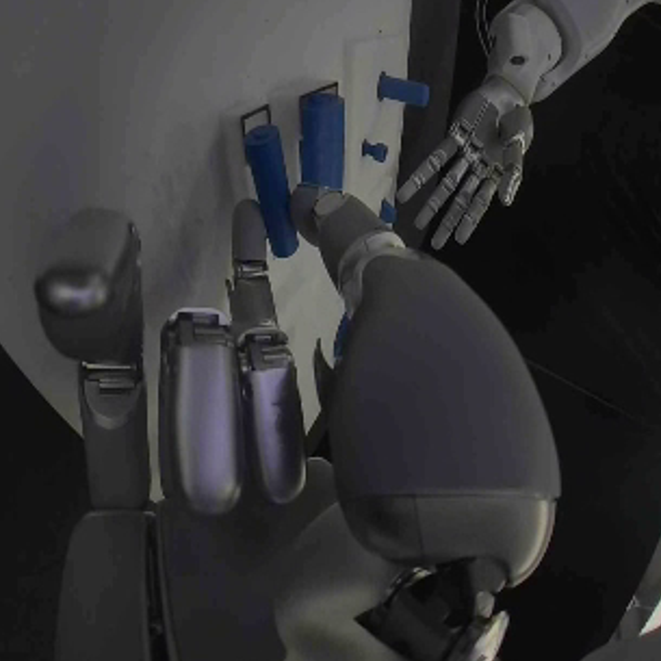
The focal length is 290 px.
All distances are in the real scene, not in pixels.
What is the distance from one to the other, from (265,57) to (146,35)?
0.070 m

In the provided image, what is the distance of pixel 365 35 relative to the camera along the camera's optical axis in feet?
0.637

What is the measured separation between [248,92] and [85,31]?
0.085 m

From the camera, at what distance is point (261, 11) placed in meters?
0.111

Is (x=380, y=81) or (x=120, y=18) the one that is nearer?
(x=120, y=18)

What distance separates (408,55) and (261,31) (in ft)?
0.861

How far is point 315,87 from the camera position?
169 millimetres

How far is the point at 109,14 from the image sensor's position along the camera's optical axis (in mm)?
58

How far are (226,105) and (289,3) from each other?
6.8 cm

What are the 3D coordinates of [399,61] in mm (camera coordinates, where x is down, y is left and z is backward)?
(-239, -84, -267)

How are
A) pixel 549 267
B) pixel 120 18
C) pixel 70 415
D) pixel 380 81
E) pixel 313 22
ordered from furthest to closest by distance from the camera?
pixel 549 267 > pixel 380 81 > pixel 313 22 > pixel 70 415 > pixel 120 18

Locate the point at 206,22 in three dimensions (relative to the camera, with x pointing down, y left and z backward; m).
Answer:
(-0.108, 0.053, -0.091)

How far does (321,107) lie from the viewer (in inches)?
5.48

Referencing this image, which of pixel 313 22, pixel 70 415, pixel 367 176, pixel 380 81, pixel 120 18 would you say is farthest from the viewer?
pixel 367 176

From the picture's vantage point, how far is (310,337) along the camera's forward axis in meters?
0.290

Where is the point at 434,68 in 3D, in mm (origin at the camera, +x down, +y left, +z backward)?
(-352, -187, -400)

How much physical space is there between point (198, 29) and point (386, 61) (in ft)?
0.716

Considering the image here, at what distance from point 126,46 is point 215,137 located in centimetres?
5.6

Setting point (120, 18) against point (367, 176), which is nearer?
point (120, 18)

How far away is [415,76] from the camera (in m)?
0.331

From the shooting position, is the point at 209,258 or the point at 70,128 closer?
the point at 70,128

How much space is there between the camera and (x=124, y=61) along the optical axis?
2.79 inches

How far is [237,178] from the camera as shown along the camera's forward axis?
143 millimetres
